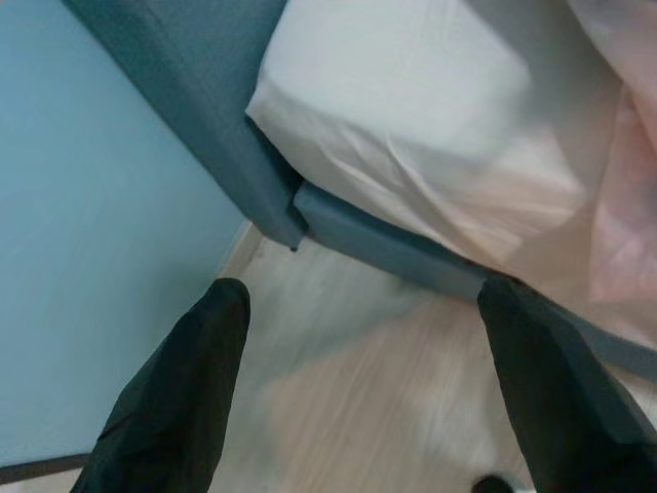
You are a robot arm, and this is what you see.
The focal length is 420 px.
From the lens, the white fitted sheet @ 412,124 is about 34.7 cm away.
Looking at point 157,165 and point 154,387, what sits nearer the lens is point 154,387.
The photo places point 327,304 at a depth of 73.7 cm.
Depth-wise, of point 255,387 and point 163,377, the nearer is point 163,377.
